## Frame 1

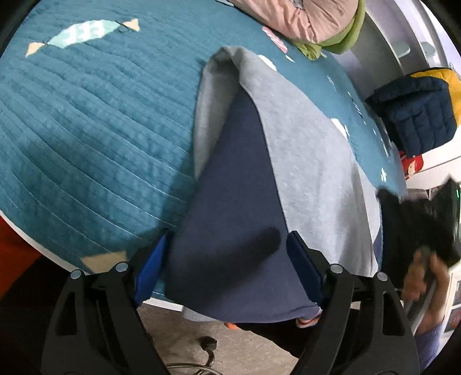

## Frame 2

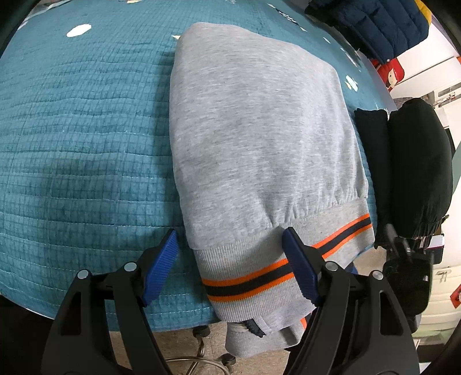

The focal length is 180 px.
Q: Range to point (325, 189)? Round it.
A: About 0.14 meters.
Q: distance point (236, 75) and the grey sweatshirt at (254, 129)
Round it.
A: About 0.05 meters.
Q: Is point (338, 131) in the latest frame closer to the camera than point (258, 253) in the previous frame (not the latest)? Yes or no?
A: No.
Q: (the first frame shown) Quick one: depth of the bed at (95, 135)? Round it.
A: About 0.10 meters.
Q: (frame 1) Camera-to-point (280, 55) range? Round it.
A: About 0.29 meters.
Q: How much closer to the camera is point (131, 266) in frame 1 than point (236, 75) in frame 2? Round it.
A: 0.05 meters.
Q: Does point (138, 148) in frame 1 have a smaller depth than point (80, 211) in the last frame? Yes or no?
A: No.
